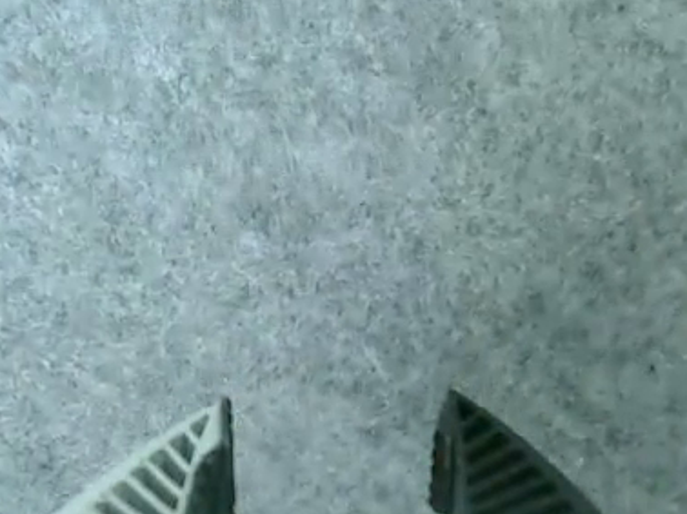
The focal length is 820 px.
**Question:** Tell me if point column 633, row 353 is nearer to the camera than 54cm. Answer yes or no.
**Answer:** Yes

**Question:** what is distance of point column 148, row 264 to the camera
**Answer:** The camera is separated from point column 148, row 264 by 20cm.

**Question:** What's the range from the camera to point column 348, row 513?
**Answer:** Point column 348, row 513 appears at a camera distance of 21cm.

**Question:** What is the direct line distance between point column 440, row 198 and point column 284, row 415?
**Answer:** Point column 440, row 198 and point column 284, row 415 are 7cm apart.

